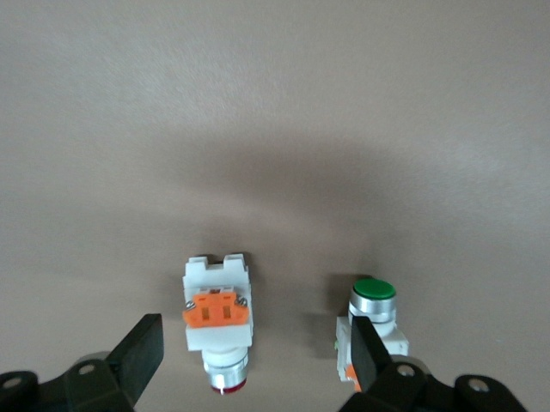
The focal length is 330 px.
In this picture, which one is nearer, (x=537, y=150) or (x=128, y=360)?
(x=128, y=360)

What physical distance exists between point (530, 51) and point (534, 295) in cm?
15.8

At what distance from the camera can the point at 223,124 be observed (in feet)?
0.629

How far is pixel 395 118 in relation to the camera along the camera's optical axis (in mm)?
196

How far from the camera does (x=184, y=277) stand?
19.6 centimetres

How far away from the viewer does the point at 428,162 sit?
7.97 inches

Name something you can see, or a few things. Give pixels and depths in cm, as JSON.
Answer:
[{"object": "red button", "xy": [218, 322], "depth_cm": 18.9}]

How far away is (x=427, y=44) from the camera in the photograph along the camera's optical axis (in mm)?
187

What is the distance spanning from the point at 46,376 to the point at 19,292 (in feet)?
0.206

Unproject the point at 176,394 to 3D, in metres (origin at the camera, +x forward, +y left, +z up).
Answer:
(0.232, 0.071, -0.130)

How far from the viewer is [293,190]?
0.664 feet

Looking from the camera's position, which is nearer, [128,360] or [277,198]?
[128,360]

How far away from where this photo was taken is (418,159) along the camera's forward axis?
20.2 cm

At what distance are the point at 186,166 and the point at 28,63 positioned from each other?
0.098 m

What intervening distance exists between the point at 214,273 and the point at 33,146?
126 mm

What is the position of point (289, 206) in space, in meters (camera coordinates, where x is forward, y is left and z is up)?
(0.205, -0.007, 0.002)

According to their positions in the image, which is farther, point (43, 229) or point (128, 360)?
point (43, 229)

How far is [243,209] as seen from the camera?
0.669 ft
